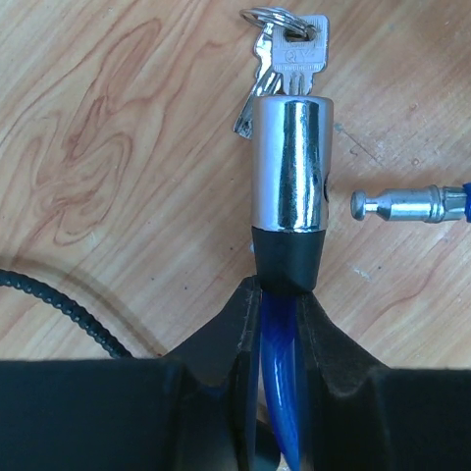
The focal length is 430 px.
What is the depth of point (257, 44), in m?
0.134
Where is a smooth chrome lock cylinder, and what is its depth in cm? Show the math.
Pixel: (292, 118)
Opposite edges: (289, 294), (293, 96)
Apparent size = √((293 - 289)² + (294 - 96)²) = 198 px
True size ≈ 5.9 cm
Distance = focal length · true size / apparent size = 430 · 5.9 / 198 = 12.8 cm
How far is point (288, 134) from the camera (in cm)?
12.1
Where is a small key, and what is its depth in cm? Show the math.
Pixel: (298, 54)
Opposite edges: (272, 54), (327, 54)
Apparent size = 327 - 272 = 55 px
True size ≈ 1.7 cm
Distance = focal length · true size / apparent size = 430 · 1.7 / 55 = 13.3 cm
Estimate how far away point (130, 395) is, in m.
0.033
